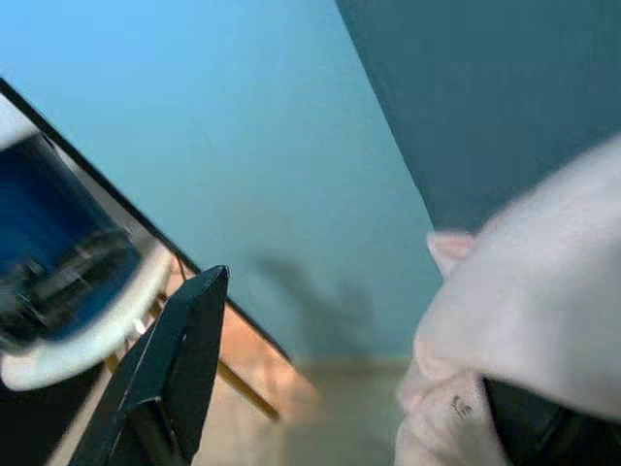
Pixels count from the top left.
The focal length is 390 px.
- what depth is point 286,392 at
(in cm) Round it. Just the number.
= 95
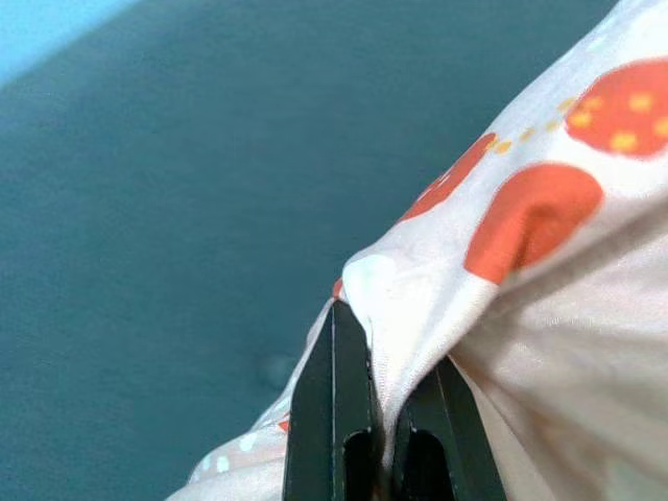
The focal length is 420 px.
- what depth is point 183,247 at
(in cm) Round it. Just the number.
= 22
